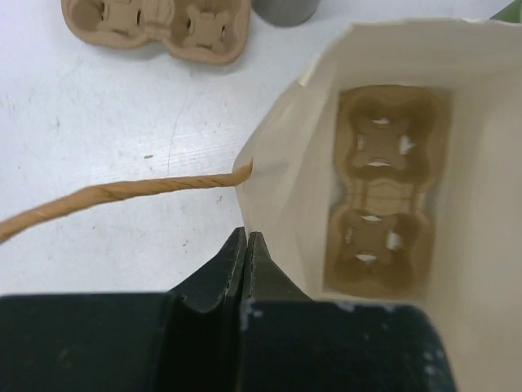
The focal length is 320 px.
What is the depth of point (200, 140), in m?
0.44
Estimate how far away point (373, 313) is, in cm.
3.3
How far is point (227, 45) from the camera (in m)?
0.41
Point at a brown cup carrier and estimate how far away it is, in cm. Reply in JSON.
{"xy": [198, 30], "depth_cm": 41.8}
